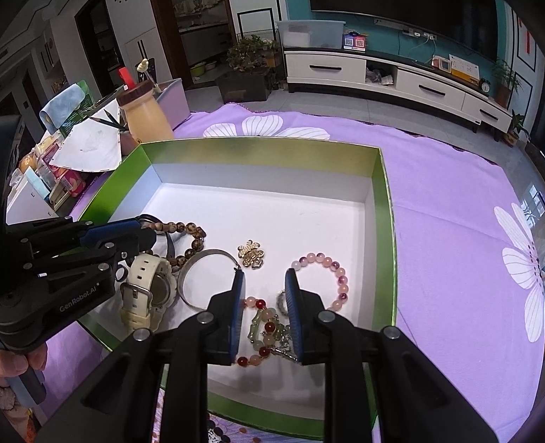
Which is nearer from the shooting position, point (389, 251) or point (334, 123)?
point (389, 251)

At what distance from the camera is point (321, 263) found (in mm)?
186

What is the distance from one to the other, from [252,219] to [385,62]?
162.7 centimetres

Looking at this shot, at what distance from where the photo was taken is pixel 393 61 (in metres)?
1.029

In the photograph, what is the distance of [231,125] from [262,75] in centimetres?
131.0

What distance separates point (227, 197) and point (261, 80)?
1496 millimetres

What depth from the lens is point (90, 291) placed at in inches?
2.91

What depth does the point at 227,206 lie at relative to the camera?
240mm

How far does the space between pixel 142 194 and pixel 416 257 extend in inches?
12.94

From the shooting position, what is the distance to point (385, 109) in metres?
1.280

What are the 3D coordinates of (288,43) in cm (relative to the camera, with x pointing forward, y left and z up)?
(119.9, -13.1, 131.1)

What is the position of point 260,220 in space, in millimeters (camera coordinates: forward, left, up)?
(222, 12, 1)

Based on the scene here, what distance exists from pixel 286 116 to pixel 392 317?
1.206ft

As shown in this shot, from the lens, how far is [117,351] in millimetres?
50

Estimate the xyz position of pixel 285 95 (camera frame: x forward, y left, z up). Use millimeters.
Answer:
(1529, -113, 1012)

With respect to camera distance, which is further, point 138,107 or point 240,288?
point 138,107

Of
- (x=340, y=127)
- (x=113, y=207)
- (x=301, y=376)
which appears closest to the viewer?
(x=301, y=376)

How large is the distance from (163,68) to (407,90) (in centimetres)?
251.6

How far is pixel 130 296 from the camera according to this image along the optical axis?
0.122 m

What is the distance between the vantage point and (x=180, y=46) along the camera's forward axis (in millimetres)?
1760

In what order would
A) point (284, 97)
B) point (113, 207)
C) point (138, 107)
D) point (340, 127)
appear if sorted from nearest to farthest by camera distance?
point (113, 207) → point (138, 107) → point (340, 127) → point (284, 97)

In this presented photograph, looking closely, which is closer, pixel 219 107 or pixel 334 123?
pixel 334 123

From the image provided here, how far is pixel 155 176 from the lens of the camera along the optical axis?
267mm
